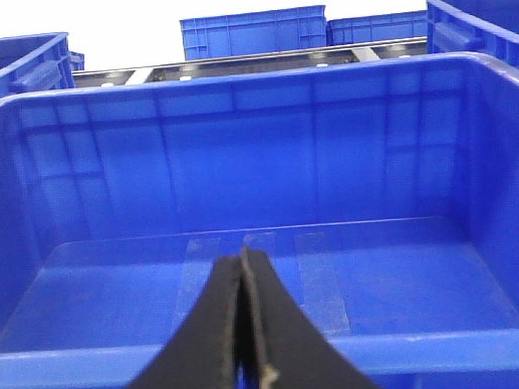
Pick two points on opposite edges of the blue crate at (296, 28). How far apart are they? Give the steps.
Physical size: about 43.1 cm
Edge pixels: (183, 40), (325, 25)
Size in the image = sqrt((325 - 183)^2 + (40 - 25)^2) = 143 px
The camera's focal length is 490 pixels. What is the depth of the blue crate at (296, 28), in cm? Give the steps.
Distance = focal length * physical size / size in the image = 490 * 43.1 / 143 = 147.7 cm
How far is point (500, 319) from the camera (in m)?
0.365
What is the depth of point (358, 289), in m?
0.407
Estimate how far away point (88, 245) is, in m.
0.502
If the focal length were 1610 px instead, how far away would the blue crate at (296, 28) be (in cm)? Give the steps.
Distance = focal length * physical size / size in the image = 1610 * 43.1 / 143 = 485.3 cm
